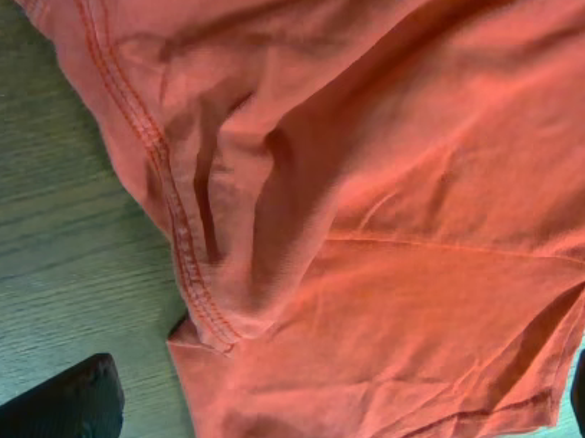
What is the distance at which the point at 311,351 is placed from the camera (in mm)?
216

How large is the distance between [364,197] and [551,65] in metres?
0.101

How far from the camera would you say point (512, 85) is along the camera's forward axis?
19.0cm

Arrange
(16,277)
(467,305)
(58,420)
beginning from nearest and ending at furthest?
(58,420) < (16,277) < (467,305)

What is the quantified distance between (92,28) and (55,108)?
3.2 centimetres

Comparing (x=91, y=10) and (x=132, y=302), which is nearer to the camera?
(x=91, y=10)

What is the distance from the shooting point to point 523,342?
230 mm

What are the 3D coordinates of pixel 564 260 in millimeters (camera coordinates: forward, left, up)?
(219, -137, -21)

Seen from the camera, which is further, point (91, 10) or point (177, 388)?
point (177, 388)

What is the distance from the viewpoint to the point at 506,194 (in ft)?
0.674

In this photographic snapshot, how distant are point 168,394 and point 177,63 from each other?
0.465ft

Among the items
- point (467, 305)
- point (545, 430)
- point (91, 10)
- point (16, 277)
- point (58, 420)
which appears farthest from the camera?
point (545, 430)

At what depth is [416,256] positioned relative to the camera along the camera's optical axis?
209mm

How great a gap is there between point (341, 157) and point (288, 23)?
55 millimetres

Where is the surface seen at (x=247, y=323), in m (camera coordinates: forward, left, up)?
(0.207, 0.019, -0.045)

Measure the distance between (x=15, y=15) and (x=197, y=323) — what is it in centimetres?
13.0

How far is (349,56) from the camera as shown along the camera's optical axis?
18.1 cm

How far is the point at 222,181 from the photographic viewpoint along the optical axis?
190 millimetres

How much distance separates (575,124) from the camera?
20.0cm

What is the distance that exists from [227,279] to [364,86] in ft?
0.320

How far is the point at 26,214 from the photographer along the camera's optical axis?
18.8 cm

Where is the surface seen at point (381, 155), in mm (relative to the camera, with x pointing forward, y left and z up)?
(192, -37, 26)
